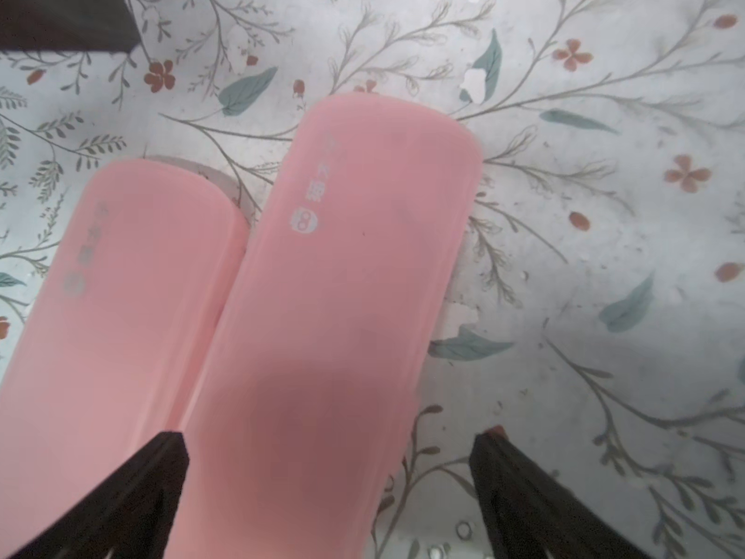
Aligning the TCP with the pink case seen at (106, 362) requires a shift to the left.
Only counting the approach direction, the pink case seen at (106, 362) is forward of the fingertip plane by 3.4cm.
